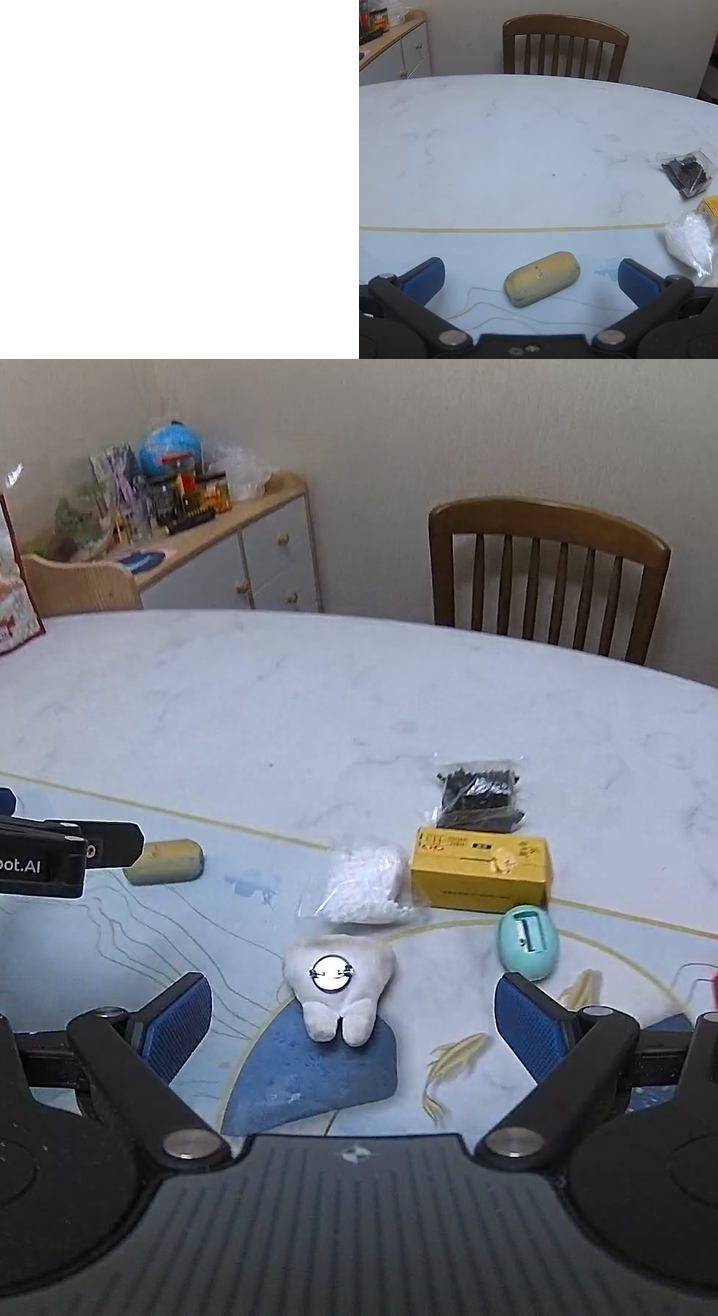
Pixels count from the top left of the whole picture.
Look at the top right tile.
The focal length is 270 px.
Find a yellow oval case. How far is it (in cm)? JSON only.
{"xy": [542, 279], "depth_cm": 16.5}
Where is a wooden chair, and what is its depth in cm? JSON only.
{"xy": [565, 25], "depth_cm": 79.1}
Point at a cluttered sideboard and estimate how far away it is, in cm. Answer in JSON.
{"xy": [394, 45], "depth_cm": 56.4}
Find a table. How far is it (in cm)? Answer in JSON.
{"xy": [485, 147], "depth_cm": 27.7}
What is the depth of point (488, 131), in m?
0.298
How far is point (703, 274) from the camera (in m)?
0.174
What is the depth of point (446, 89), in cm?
37.1
